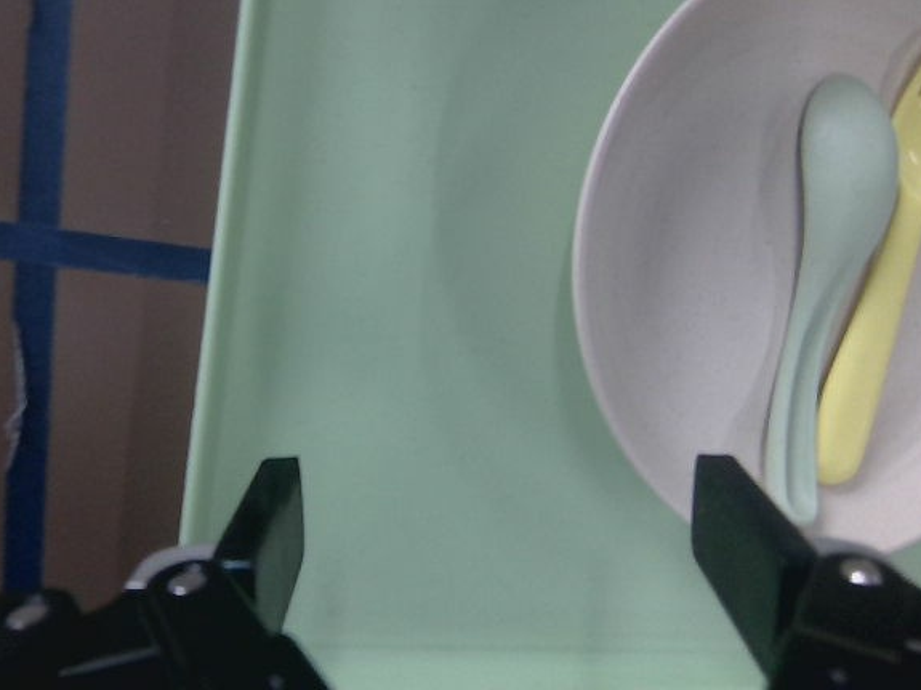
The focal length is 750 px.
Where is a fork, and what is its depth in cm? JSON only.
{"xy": [851, 394], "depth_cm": 23.8}
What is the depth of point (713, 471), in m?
0.138
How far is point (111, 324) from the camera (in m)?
0.207
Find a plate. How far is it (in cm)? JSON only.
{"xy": [691, 213], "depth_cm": 22.2}
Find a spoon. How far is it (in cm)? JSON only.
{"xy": [848, 138], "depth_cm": 21.9}
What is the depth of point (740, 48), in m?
0.210
